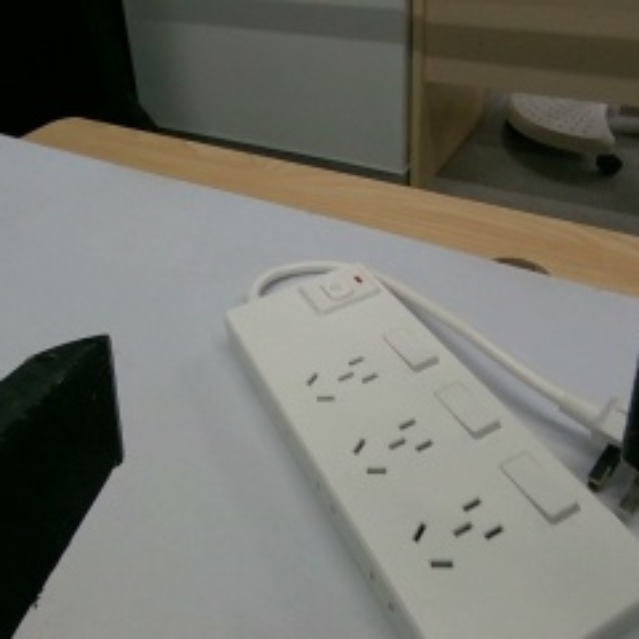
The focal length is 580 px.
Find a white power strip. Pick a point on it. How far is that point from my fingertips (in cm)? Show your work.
Where the fingertips would meet: at (366, 352), depth ~ 11.2 cm
White power strip: at (496, 555), depth ~ 20.2 cm
Forward = object depth - fingertip depth = 20.2 - 11.2 = 9.0 cm
Right of the fingertips ~ 5.3 cm
Down from the fingertips ~ 7.6 cm
Total distance = sqrt(forward**2 + right**2 + down**2) = sqrt(9.0**2 + 5.3**2 + 7.6**2) = 12.9 cm
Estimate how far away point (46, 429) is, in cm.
7.4
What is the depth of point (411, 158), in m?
1.572
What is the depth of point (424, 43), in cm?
138.9
